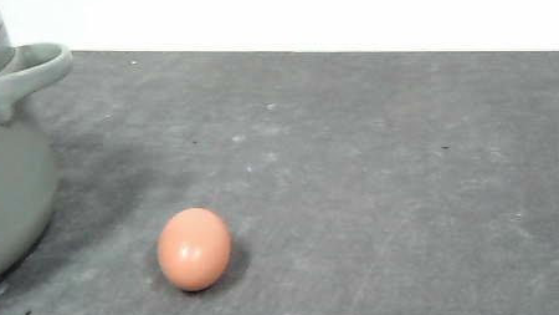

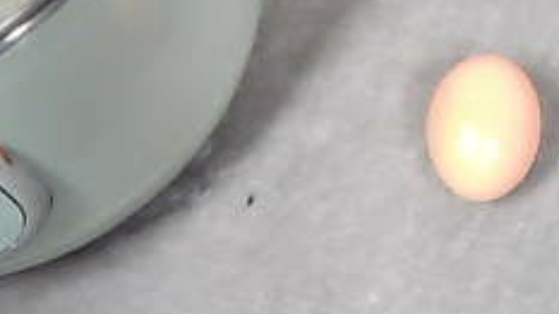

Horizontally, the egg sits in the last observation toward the right.
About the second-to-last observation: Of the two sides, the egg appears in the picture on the left.
